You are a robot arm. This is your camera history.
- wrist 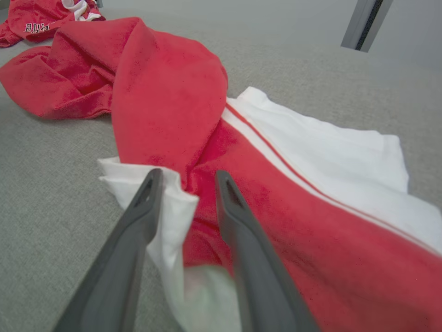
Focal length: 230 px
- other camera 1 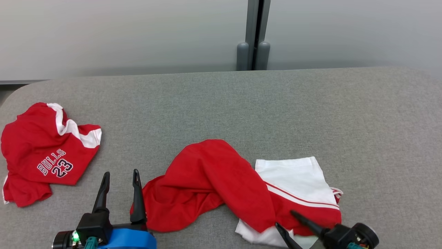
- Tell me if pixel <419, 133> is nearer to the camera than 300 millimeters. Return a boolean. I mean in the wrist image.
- True
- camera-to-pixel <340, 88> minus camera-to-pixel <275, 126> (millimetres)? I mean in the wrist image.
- ~44 millimeters
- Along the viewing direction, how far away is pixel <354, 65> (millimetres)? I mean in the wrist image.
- ~281 millimeters
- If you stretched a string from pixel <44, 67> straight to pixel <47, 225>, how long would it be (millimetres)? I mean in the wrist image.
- ~157 millimeters
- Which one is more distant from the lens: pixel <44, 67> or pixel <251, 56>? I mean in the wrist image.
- Pixel <251, 56>
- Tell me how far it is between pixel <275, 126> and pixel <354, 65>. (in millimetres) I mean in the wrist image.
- ~165 millimeters
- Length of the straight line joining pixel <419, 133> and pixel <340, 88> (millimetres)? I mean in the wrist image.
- ~77 millimeters
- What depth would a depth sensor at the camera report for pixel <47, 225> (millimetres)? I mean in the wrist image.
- ~128 millimeters
